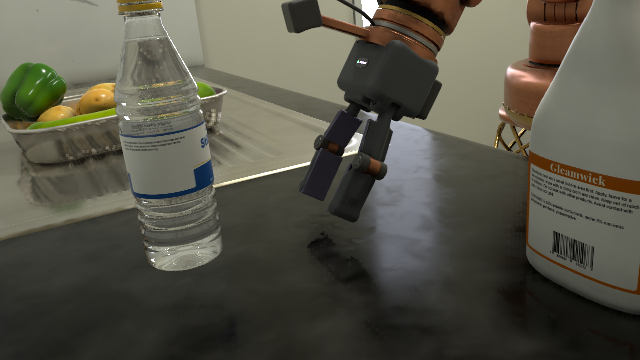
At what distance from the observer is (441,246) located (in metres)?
0.45

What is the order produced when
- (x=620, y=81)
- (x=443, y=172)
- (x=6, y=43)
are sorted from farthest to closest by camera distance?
(x=6, y=43) → (x=443, y=172) → (x=620, y=81)

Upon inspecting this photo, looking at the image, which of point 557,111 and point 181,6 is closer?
point 557,111

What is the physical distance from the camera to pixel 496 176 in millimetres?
587

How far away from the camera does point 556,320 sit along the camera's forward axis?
1.128 feet

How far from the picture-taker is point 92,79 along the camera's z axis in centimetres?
156.6

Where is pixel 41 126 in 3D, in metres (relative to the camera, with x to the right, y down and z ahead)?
(-0.389, -0.075, 0.796)

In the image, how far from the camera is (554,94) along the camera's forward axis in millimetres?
354

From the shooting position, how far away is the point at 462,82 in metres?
2.19

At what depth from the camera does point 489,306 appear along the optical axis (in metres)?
0.36

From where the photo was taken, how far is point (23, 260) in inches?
19.52

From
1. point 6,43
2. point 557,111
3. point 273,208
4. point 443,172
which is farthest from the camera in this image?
point 6,43

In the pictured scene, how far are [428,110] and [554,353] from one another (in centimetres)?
23.9

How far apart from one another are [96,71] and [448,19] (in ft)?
4.36

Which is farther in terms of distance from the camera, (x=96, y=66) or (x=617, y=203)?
(x=96, y=66)

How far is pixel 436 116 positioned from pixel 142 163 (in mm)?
1861

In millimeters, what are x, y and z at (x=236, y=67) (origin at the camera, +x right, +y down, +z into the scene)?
(-257, -347, 1757)

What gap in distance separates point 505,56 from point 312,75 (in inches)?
33.88

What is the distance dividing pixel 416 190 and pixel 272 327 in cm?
25.6

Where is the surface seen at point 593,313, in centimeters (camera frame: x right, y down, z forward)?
(16.7, 8.1, 34.7)

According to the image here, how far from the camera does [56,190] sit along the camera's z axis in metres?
0.68

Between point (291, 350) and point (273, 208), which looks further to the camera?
point (273, 208)

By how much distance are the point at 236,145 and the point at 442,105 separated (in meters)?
1.51
